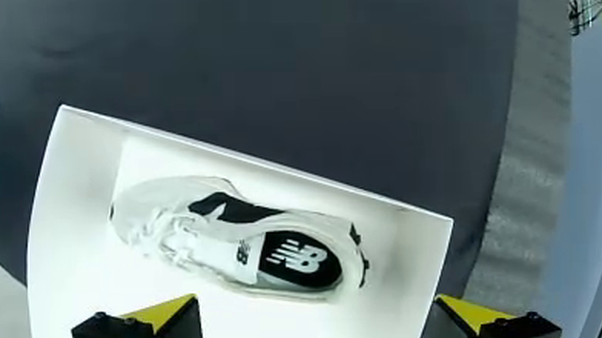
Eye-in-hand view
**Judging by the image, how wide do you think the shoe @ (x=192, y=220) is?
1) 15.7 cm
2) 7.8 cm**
2)

